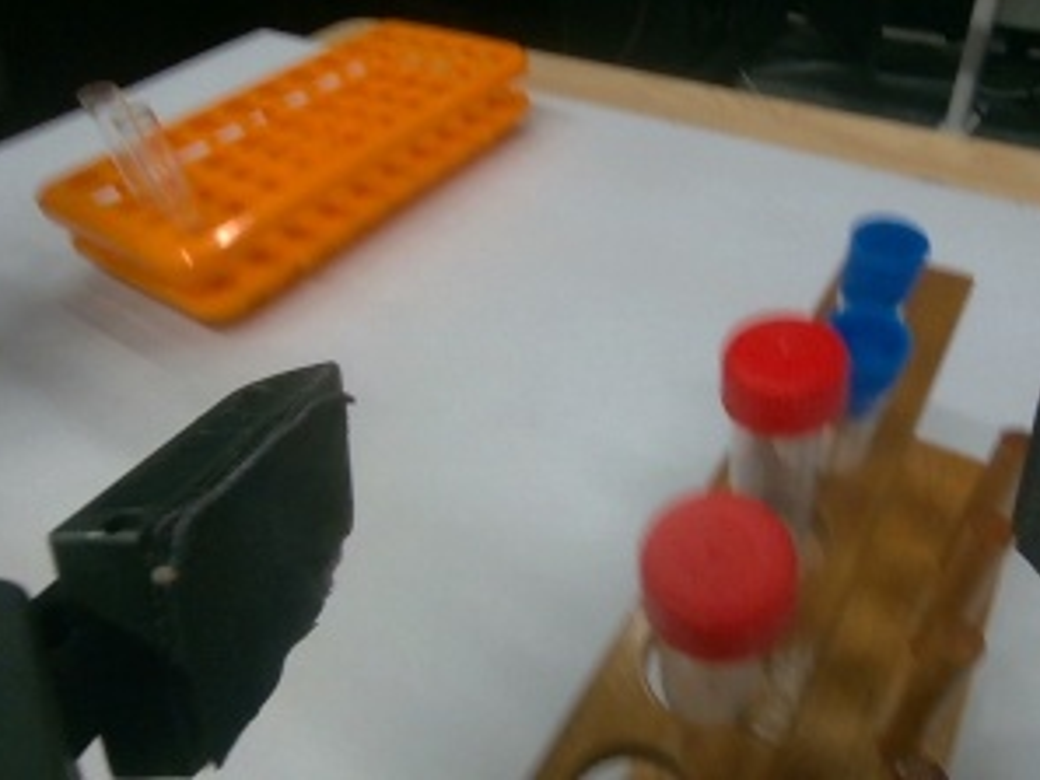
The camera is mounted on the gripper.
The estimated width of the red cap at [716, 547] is 0.020 meters.
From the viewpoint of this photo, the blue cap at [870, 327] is 0.143 meters away.
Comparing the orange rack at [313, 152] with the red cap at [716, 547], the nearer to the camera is the red cap.
